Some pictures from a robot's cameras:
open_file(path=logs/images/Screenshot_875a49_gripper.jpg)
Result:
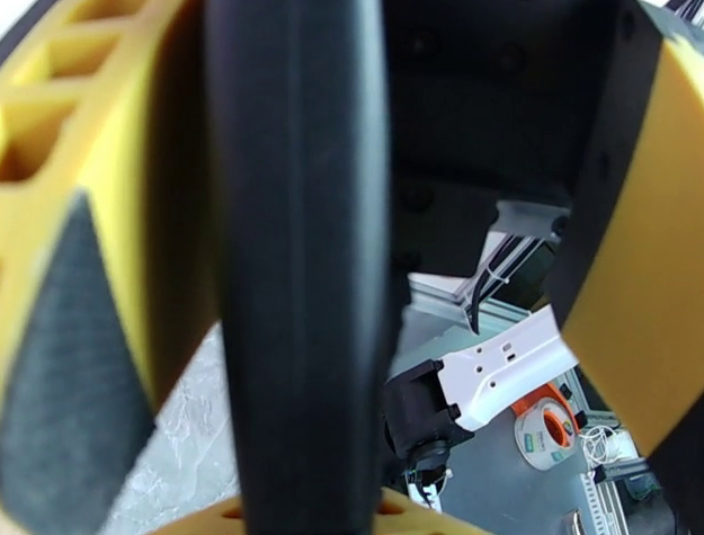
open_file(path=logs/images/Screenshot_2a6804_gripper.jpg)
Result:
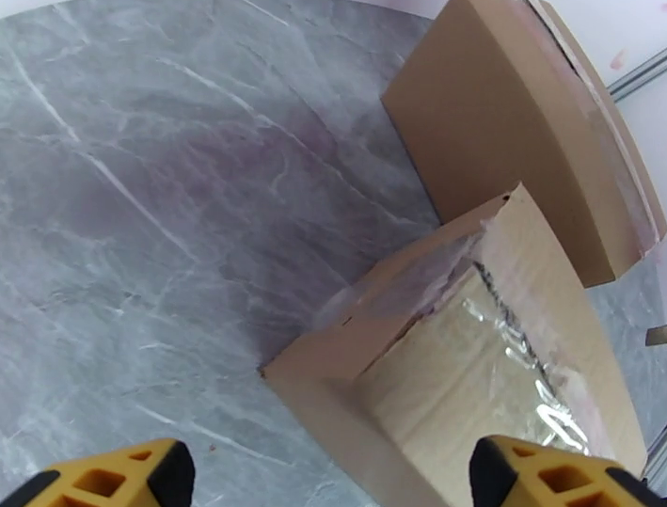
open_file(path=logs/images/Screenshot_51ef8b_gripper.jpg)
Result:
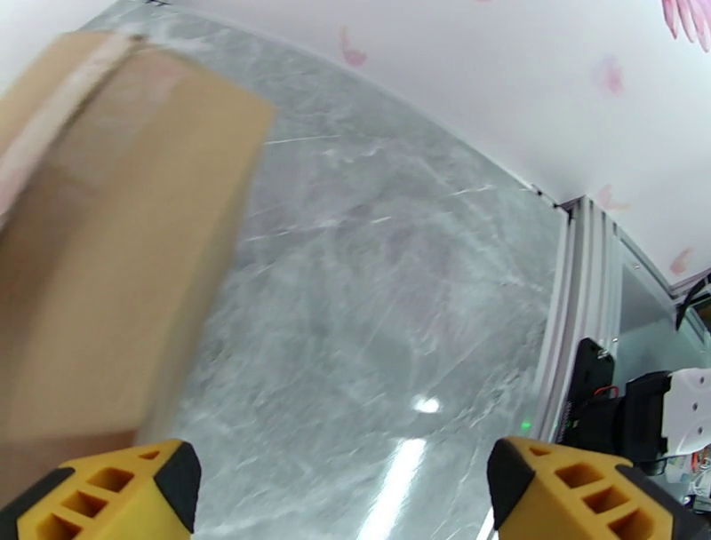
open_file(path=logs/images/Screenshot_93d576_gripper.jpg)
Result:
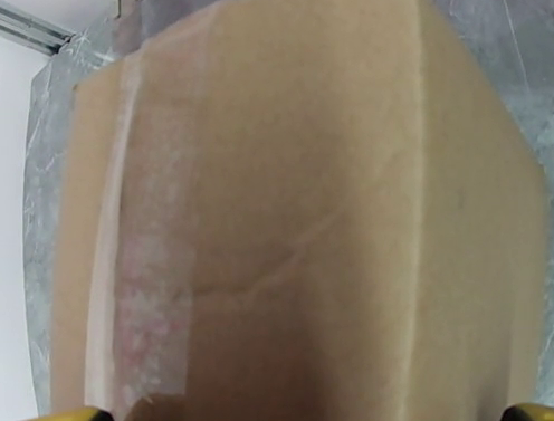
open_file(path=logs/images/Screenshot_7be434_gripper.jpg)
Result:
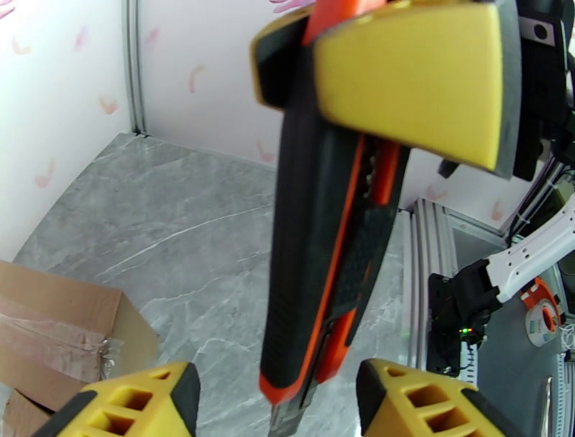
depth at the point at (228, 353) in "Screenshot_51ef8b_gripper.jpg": 25.1 cm
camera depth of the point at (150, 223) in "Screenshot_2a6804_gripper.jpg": 26.8 cm
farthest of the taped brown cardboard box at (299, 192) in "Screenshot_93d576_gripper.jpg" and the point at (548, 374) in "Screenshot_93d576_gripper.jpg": the point at (548, 374) in "Screenshot_93d576_gripper.jpg"
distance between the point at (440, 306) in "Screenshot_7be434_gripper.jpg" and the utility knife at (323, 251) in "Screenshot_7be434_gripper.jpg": 49.1 cm
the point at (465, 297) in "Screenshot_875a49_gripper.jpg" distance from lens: 78.7 cm
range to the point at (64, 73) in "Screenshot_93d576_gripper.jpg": 50.5 cm
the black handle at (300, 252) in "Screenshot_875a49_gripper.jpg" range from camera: 3.8 cm
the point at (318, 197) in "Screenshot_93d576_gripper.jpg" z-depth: 8.4 cm
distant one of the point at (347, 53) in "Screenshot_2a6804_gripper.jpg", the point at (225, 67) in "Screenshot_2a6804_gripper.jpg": the point at (347, 53) in "Screenshot_2a6804_gripper.jpg"
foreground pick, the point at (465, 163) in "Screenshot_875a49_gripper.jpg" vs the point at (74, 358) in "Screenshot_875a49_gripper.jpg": the point at (74, 358) in "Screenshot_875a49_gripper.jpg"
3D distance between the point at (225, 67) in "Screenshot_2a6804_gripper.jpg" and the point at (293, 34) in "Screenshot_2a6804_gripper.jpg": 8.9 cm
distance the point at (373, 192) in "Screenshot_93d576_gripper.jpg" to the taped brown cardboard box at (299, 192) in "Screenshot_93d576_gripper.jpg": 1.4 cm
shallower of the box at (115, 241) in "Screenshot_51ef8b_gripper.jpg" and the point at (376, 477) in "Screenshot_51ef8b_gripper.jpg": the box at (115, 241) in "Screenshot_51ef8b_gripper.jpg"
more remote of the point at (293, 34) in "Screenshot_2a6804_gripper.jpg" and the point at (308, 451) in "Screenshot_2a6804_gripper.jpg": the point at (293, 34) in "Screenshot_2a6804_gripper.jpg"
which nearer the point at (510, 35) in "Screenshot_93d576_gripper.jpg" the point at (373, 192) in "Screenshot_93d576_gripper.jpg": the point at (373, 192) in "Screenshot_93d576_gripper.jpg"
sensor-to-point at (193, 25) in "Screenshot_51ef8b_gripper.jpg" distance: 35.3 cm
